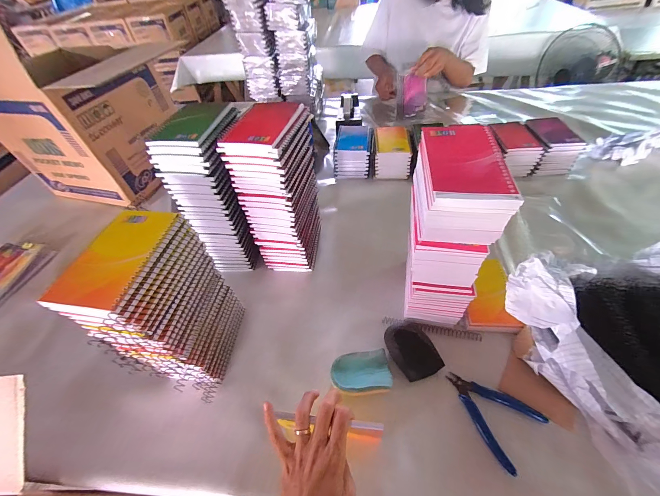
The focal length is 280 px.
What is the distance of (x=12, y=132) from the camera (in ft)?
2.070

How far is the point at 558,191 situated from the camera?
0.665 metres

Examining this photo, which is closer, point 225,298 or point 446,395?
point 446,395

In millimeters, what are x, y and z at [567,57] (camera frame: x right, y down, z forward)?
(1084, -869, 1288)

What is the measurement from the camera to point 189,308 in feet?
1.191

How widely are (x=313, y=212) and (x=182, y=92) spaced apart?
169.5 centimetres

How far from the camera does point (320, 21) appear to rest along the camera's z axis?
1680 mm

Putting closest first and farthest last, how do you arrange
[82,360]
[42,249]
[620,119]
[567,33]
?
[82,360] < [42,249] < [620,119] < [567,33]

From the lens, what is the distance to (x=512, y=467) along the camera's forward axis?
0.339 meters

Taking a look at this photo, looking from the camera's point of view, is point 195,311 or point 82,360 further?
point 82,360

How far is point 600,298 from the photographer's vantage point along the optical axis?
0.404m

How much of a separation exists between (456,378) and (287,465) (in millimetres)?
260

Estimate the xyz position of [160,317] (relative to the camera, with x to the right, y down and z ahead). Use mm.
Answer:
(-190, 78, 316)

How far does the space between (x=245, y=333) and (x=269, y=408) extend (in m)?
0.176

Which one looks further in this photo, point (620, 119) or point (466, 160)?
point (620, 119)

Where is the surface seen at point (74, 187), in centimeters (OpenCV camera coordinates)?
(-63.6, -15.2, 70.4)

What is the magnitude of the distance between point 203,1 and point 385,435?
2.450 m

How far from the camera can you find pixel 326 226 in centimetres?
64.6

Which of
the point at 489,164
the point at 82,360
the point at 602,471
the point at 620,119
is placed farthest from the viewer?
the point at 620,119

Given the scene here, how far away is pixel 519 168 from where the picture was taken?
68.4cm

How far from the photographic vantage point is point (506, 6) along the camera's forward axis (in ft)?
5.937

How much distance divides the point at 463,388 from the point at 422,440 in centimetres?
9.5

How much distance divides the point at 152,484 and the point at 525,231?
77.3 centimetres
